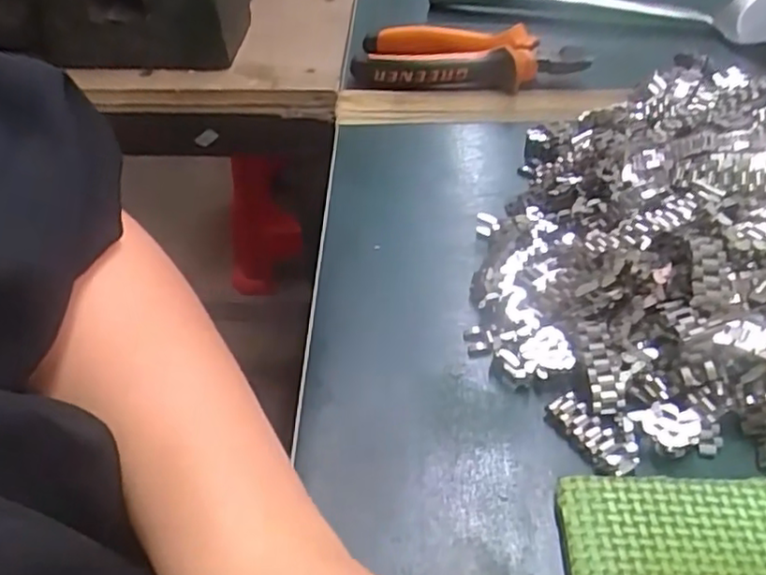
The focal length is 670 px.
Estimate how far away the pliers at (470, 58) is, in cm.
43.9
